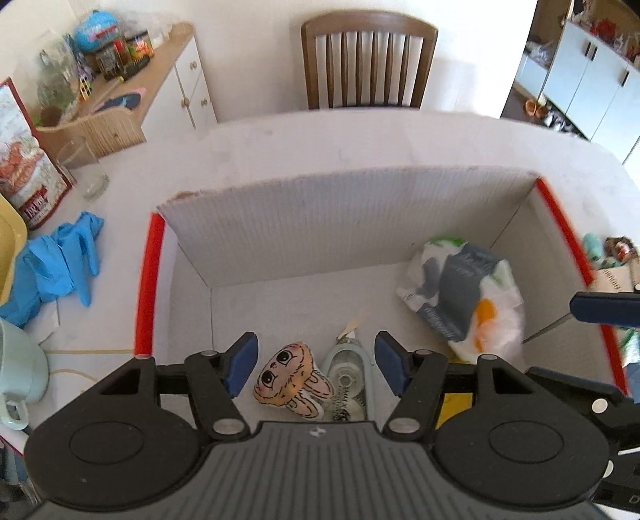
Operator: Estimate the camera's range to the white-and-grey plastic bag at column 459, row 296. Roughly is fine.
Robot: 19 centimeters
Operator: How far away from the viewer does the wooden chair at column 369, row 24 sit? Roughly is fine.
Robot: 70 centimeters
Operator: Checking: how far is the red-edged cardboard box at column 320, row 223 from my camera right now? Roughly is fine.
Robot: 21 centimeters
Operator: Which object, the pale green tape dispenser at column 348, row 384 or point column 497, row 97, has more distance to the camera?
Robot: point column 497, row 97
